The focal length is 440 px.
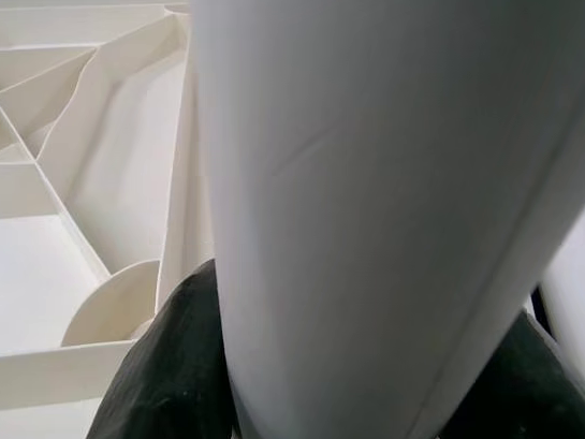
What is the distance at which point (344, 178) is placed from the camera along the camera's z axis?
49 millimetres

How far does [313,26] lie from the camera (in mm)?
42

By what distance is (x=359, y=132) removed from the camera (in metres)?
0.046

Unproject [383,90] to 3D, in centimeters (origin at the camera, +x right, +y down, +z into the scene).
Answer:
(0.9, -1.3, 4.4)

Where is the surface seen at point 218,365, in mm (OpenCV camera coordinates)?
(-10, 20, 60)

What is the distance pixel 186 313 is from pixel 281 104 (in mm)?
34

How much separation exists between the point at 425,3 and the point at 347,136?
0.014 meters

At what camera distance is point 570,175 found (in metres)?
0.050

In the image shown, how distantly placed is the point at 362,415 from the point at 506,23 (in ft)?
0.153

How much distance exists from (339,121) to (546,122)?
0.022m

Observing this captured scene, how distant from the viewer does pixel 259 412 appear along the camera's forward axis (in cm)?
6.0

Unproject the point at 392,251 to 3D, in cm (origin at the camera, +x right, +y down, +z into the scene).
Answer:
(1.2, 0.4, 5.3)

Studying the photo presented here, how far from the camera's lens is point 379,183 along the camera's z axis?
0.159 ft

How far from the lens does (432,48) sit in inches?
1.65

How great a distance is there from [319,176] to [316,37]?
0.57 inches

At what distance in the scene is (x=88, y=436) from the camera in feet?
0.185

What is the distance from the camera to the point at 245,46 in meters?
0.047
